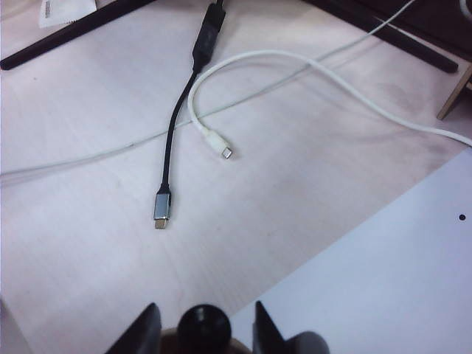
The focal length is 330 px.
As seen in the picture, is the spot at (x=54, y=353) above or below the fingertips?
below
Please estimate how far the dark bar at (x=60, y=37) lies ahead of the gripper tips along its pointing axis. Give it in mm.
338
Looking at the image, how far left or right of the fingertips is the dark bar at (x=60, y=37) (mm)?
left: 201
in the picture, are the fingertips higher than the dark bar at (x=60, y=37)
no
